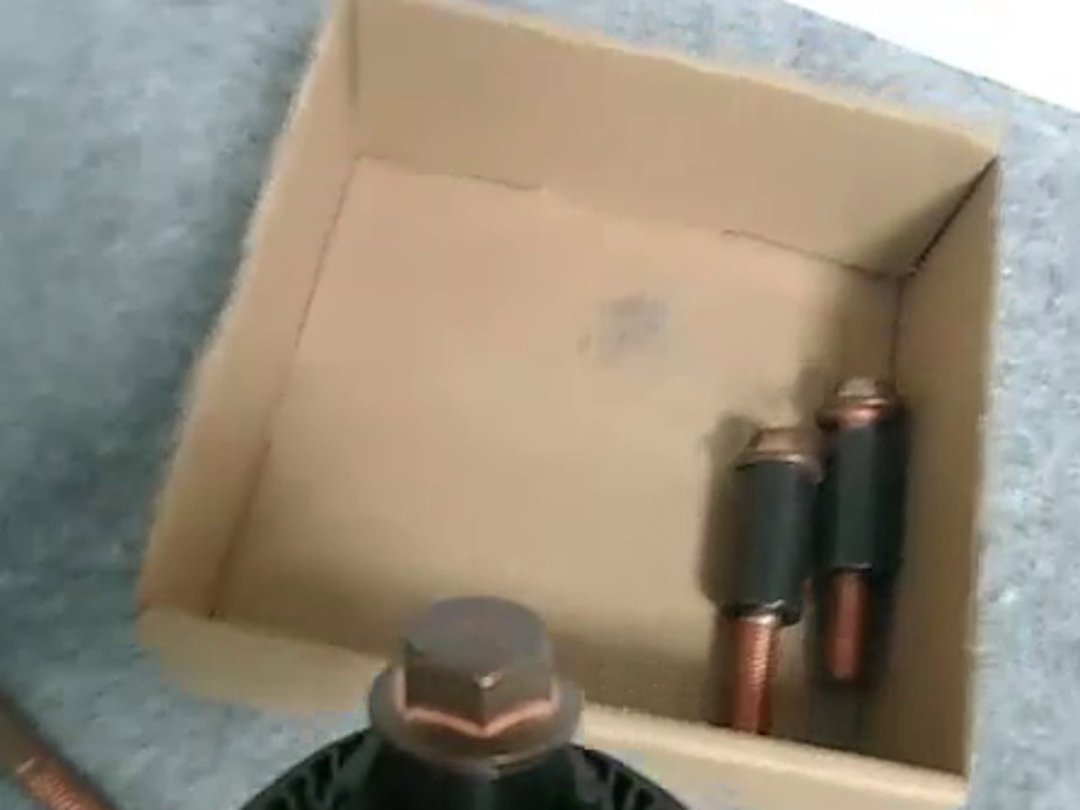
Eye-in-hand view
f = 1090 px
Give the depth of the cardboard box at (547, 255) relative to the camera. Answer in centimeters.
Roughly 28.2 cm from the viewpoint.
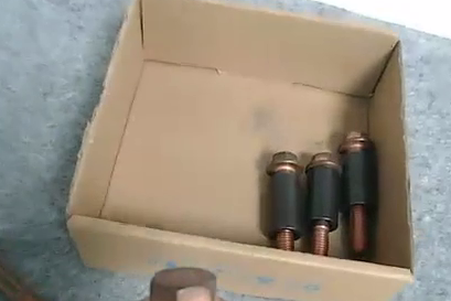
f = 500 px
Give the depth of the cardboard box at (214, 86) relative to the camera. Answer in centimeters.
Roughly 31.9 cm from the viewpoint.
